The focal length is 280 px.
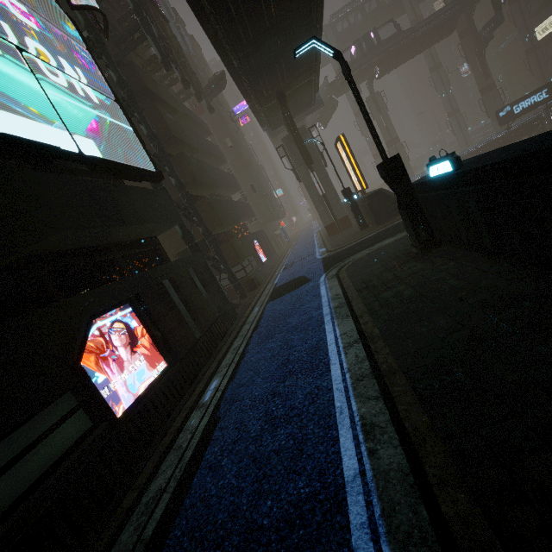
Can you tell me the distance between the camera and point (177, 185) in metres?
15.6

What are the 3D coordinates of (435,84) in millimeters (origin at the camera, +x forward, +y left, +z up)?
(53688, -31122, 37162)

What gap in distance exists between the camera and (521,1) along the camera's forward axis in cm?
4912

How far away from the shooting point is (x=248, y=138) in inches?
3076

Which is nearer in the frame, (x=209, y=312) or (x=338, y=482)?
(x=338, y=482)

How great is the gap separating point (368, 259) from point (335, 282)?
185 centimetres

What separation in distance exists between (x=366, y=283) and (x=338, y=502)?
6501 mm

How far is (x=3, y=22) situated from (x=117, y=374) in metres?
9.62

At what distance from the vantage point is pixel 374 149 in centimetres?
5731

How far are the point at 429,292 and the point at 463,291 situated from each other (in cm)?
69

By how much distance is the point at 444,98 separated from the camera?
5384cm

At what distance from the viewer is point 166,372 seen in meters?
7.09

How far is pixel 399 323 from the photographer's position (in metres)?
5.48

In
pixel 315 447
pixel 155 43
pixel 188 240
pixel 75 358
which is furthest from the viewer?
pixel 155 43

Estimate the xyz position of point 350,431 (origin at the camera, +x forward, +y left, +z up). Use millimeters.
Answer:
(3615, -977, -2039)

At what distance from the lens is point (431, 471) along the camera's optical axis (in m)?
2.66

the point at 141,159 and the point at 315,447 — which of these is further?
the point at 141,159

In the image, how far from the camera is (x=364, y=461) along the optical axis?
10.3ft

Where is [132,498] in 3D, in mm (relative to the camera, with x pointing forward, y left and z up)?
(4555, 2370, -3665)

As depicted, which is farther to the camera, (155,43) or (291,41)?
(155,43)

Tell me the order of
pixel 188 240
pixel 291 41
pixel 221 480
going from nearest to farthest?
pixel 221 480 → pixel 188 240 → pixel 291 41

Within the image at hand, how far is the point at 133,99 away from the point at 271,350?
618 inches

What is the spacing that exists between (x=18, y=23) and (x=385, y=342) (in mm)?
12724
